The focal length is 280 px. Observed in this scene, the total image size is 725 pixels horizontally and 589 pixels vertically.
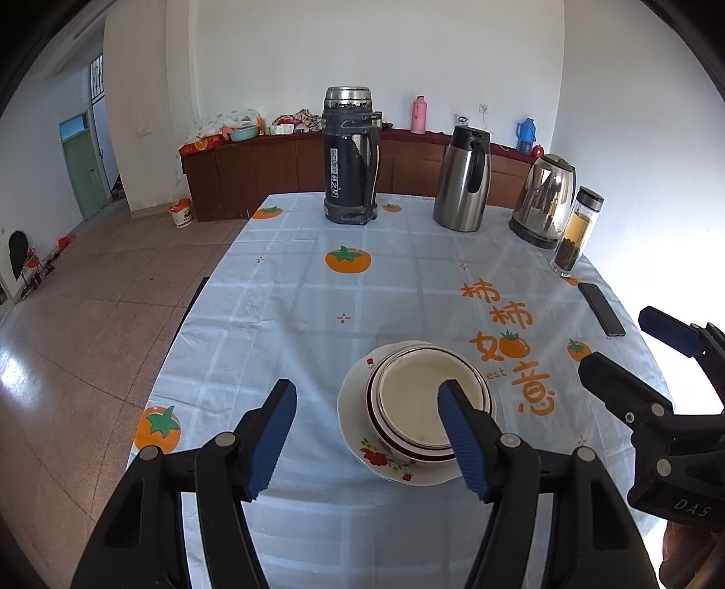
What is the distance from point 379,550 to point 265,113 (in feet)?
9.901

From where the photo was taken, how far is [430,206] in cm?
75.0

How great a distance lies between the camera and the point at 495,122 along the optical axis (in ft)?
6.480

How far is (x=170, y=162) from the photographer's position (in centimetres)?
231.0

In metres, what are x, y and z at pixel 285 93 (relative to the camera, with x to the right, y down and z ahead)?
(-0.751, -2.047, 1.932)

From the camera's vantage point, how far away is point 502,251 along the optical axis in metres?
0.599

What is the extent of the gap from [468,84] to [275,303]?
2.654 metres

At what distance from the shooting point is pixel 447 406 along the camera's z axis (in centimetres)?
10.7

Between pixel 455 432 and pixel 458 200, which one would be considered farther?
pixel 458 200

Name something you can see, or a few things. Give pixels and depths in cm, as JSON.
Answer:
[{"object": "tea bottle", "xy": [577, 232], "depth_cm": 47.2}, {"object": "black thermos", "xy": [348, 154], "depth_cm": 52.9}, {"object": "kettle", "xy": [544, 199], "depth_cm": 57.1}, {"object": "phone", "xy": [600, 309], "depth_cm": 45.7}, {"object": "cream bowl", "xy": [421, 408], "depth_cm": 26.7}, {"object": "persimmon-print tablecloth", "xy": [317, 293], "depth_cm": 47.1}]

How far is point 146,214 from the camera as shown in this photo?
107.68 inches

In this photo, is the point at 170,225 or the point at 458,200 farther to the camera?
the point at 170,225

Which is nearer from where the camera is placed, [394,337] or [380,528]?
[380,528]

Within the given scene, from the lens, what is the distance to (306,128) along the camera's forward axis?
6.706 ft

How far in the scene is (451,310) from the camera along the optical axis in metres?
0.450

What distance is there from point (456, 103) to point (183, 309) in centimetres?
281.4

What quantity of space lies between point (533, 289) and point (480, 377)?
1.149ft

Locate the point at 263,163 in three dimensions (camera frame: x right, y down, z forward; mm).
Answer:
(-887, -1296, 2069)
